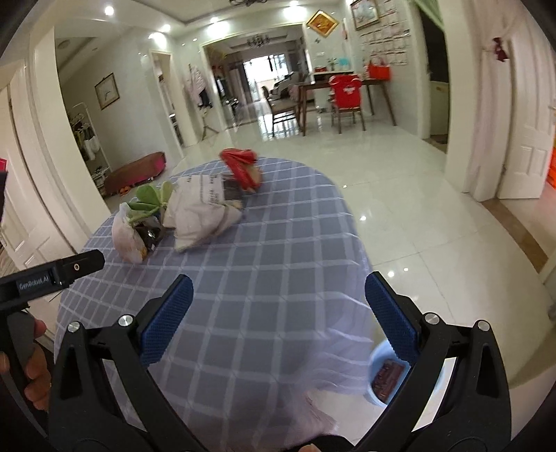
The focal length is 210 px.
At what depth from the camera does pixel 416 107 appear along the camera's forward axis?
80.91 inches

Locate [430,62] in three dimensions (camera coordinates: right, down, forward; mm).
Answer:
(1833, -1845, 1573)

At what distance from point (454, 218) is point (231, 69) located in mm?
5118

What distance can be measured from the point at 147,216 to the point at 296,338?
0.939ft

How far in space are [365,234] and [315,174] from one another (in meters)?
0.981

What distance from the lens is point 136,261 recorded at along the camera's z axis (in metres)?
0.260

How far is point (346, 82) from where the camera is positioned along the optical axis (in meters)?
2.268

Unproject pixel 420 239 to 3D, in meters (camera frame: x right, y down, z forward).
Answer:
(0.840, 0.146, 1.061)

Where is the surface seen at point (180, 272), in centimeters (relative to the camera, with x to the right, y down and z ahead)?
(-12.2, 7.2, 24.0)

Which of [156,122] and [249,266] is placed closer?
[249,266]

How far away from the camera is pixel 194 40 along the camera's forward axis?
9.957 ft

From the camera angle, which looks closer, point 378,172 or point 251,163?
point 251,163

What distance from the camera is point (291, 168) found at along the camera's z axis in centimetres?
40.6

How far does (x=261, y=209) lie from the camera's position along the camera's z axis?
31.3 cm

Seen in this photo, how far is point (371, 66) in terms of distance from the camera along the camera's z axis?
7.757ft

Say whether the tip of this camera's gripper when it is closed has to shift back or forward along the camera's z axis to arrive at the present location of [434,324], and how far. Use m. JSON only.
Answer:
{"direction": "back", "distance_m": 0.068}

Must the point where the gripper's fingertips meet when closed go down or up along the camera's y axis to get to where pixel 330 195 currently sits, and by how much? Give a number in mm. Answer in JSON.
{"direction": "up", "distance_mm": 64}

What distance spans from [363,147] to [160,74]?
12.114 feet

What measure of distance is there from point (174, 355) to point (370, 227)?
1.286m

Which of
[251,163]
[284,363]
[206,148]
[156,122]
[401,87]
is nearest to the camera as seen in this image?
[284,363]

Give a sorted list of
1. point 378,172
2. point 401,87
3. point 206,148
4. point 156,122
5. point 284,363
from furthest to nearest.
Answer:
point 206,148 → point 156,122 → point 401,87 → point 378,172 → point 284,363

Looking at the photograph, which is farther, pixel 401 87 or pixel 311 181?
pixel 401 87

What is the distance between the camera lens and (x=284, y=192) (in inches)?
13.32

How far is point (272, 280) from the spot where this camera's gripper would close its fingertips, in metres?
0.085

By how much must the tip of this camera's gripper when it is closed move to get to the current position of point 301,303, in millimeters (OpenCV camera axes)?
(20, 44, 53)

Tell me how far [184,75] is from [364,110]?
140.91 inches

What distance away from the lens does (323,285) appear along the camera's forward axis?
19.2 cm
